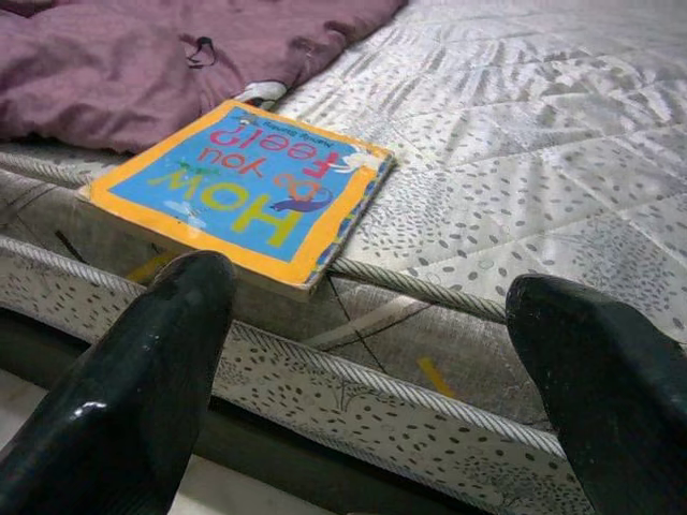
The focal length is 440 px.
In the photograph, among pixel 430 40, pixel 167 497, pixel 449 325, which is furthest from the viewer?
pixel 430 40

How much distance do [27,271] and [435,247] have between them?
346 mm

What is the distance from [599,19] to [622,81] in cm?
30.0

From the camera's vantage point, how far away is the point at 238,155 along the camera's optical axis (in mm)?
341

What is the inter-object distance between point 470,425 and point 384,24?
60.1 centimetres

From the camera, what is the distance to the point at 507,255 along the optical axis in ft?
0.975

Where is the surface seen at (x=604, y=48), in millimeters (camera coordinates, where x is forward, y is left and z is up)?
(644, -387, 310)

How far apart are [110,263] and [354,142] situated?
8.70 inches

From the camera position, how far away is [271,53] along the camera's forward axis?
453mm

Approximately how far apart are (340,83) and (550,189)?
262mm

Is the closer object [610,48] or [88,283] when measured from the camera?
[88,283]

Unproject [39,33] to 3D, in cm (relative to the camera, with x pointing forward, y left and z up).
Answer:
(34.3, 24.1, 17.6)

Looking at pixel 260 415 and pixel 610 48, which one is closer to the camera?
pixel 260 415

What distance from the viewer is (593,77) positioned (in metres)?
0.552

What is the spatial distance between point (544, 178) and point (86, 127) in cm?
37.5

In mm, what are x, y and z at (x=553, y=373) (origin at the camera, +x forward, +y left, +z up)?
(81, -39, -22)

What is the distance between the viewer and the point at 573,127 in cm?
44.7

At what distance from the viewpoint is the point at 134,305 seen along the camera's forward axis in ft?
0.235

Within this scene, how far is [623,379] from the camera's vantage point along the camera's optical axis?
0.202 feet

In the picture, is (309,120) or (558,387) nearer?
(558,387)

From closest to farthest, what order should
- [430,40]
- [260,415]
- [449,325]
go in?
[449,325]
[260,415]
[430,40]

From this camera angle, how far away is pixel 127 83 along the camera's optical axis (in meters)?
0.352

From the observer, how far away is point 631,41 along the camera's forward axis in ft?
2.236
